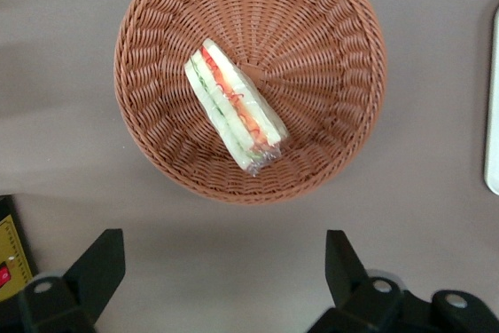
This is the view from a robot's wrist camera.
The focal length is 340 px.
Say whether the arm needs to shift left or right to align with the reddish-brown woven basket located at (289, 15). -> right
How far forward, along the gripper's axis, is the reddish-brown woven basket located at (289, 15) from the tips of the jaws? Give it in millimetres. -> approx. 247 millimetres
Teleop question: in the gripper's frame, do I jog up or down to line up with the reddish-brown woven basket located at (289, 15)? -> up
